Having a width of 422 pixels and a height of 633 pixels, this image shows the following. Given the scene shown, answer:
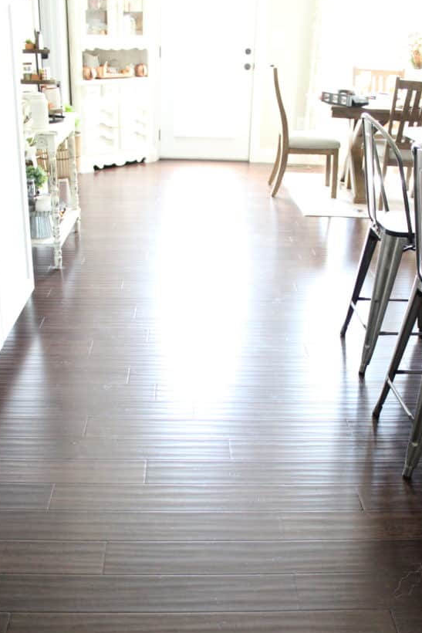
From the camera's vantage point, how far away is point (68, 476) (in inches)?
84.8

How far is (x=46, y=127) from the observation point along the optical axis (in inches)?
149

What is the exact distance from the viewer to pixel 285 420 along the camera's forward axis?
2.54 m

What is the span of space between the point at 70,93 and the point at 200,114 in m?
1.52

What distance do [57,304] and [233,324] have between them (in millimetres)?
897

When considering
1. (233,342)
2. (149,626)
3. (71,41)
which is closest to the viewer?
(149,626)

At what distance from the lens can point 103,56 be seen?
6796mm

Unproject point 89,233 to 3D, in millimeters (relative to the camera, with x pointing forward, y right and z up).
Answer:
(4677, -813, 552)

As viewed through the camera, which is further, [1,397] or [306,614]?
[1,397]

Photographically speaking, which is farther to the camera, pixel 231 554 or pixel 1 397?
pixel 1 397

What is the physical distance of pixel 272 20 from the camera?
23.1 feet

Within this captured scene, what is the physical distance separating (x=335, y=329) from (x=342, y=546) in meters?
1.58

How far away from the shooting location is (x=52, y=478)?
2145 mm

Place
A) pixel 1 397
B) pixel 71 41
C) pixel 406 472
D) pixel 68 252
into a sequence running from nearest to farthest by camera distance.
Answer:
pixel 406 472 → pixel 1 397 → pixel 68 252 → pixel 71 41

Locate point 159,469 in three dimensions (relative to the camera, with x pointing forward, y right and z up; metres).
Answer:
(2.21, -0.17, -0.49)

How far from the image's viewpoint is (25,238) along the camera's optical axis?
3396 millimetres

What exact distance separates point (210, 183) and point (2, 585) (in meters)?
5.04

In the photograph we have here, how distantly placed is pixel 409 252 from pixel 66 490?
319 cm

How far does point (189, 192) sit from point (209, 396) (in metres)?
3.55

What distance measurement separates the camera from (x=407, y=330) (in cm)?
246

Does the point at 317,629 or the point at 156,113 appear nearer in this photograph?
the point at 317,629

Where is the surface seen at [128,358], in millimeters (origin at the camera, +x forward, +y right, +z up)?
(2970, -353, -180)

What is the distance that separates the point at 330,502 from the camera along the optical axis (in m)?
2.08
